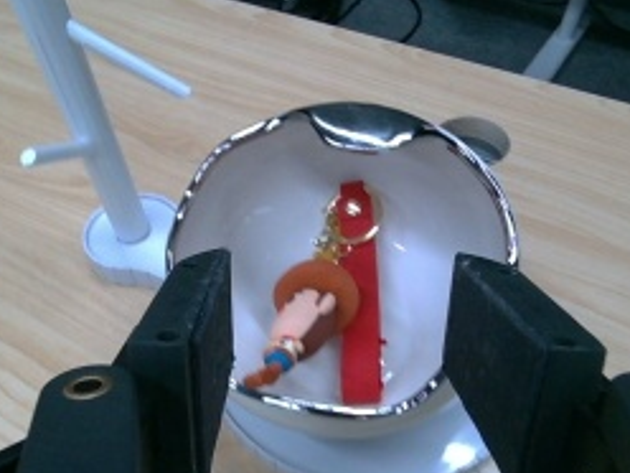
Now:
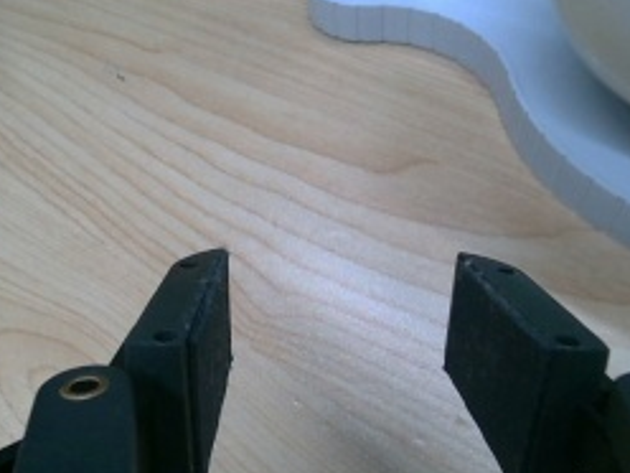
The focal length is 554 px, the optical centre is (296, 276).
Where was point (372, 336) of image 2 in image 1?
out of view
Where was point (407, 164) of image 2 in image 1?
hidden
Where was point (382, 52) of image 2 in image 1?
[135, 294]
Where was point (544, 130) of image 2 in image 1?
hidden
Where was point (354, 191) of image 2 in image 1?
hidden
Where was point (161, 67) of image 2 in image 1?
out of view
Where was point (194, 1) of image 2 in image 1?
[7, 235]
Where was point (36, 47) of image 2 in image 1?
out of view
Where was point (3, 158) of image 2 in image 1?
out of view
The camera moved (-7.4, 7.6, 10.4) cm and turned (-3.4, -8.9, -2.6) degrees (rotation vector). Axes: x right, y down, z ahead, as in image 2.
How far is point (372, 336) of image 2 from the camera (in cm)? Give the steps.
Same point in image 1: out of view, so can't triangulate
Depth by eye ≈ 15.1 cm
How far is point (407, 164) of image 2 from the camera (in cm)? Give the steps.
Same point in image 1: hidden, so can't triangulate
Depth by eye ≈ 18.2 cm
